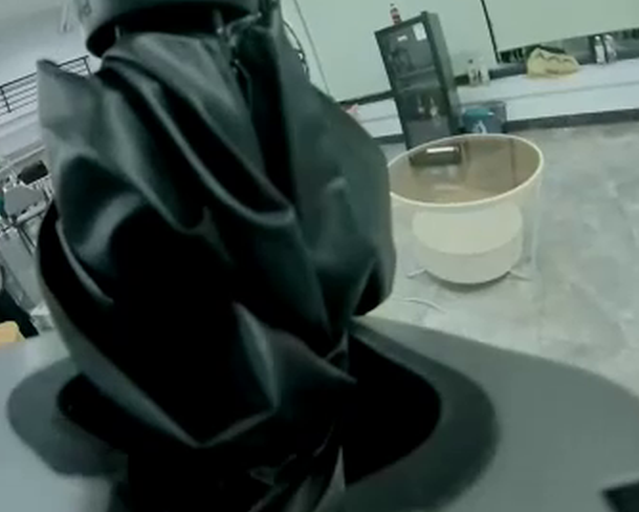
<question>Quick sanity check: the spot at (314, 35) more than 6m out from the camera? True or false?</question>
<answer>False.</answer>
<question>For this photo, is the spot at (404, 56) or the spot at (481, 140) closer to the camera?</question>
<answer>The spot at (481, 140).</answer>
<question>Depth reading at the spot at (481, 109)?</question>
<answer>Roughly 1.91m.</answer>
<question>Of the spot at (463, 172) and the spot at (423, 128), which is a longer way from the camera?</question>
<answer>The spot at (423, 128).</answer>
